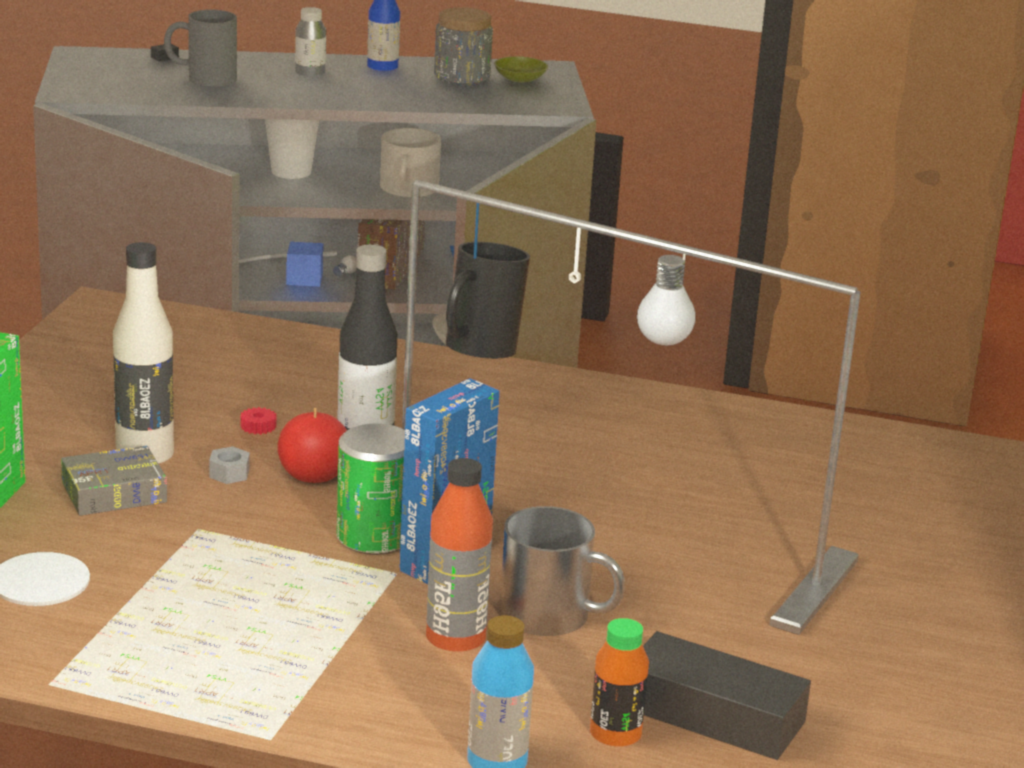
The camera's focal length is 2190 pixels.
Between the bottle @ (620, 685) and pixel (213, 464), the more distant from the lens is pixel (213, 464).
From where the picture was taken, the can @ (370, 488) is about 2.1 meters away.
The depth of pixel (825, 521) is 2.1 meters.
